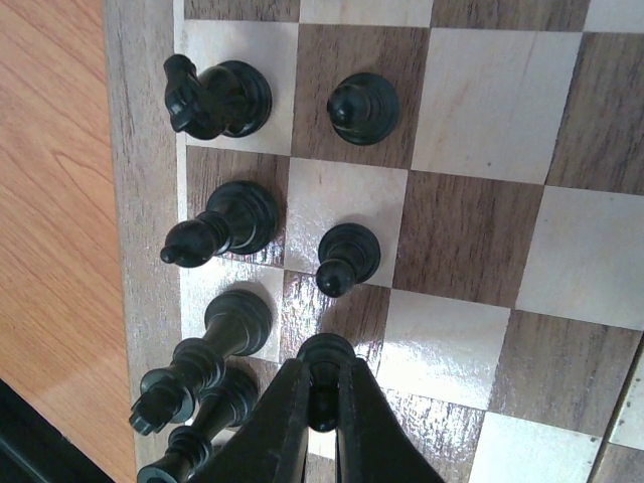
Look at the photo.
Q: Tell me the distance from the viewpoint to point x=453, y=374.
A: Approximately 10.5 cm.
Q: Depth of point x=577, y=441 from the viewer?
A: Approximately 10.1 cm.
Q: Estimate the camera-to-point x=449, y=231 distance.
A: Approximately 9.5 cm.
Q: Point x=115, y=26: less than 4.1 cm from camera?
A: No.
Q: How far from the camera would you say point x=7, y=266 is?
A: Approximately 16.8 cm.
